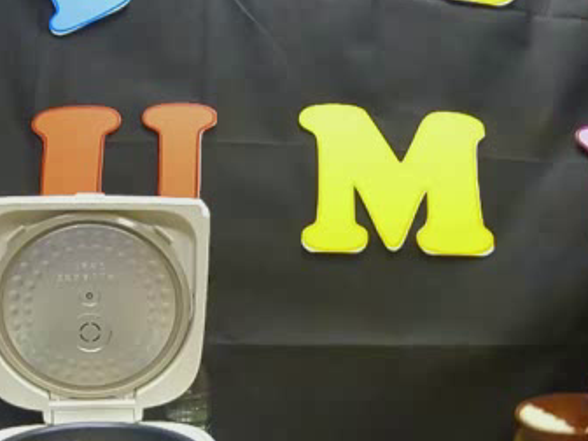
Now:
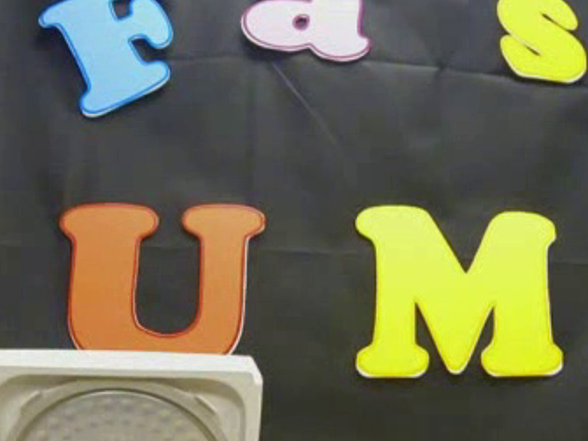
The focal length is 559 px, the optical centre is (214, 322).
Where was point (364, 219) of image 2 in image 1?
[307, 116]
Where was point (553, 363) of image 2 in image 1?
[485, 244]
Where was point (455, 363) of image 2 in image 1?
[393, 240]
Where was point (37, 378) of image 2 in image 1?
[23, 214]
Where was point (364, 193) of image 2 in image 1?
[307, 94]
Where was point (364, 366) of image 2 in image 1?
[309, 242]
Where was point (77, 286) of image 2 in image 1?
[48, 177]
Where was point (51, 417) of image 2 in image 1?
[34, 248]
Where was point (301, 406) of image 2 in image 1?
[253, 279]
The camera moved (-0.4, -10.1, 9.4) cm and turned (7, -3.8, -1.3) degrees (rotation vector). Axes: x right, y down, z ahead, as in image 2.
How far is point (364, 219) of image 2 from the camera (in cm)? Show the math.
Same point in image 1: (307, 116)
Lens distortion: too large to triangulate
Depth by eye ≈ 80.5 cm
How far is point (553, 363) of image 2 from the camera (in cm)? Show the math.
Same point in image 1: (485, 244)
Lens distortion: too large to triangulate
Depth by eye ≈ 74.3 cm
